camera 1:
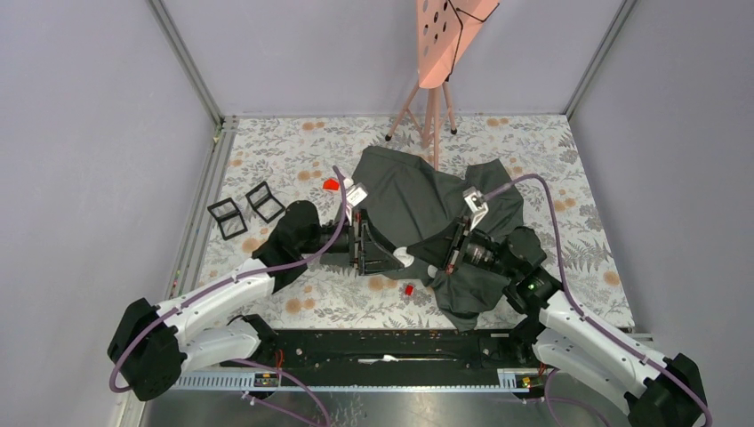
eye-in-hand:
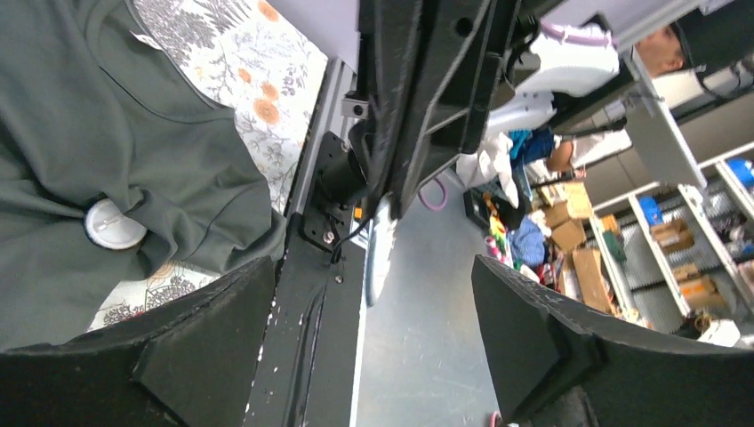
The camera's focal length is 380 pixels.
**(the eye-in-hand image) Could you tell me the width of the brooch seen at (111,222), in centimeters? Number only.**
2.9

